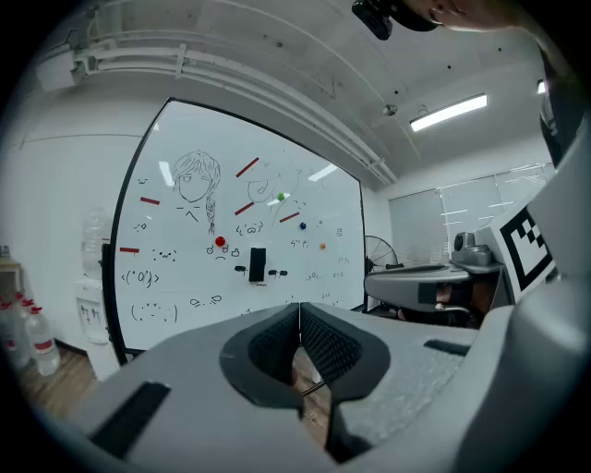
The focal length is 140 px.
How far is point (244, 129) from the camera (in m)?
0.477
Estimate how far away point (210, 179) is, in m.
0.397
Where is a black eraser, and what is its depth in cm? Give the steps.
Pixel: (257, 253)
Edges: (256, 281), (258, 248)
Size in the image = sqrt((258 - 256)^2 + (281 - 248)^2) = 33 px
True size ≈ 11.3 cm
Distance from the camera = focal length * true size / size in the image = 140 * 11.3 / 33 = 47.9 cm
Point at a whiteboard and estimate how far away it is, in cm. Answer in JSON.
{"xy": [208, 175], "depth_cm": 39.4}
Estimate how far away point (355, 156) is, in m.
1.971
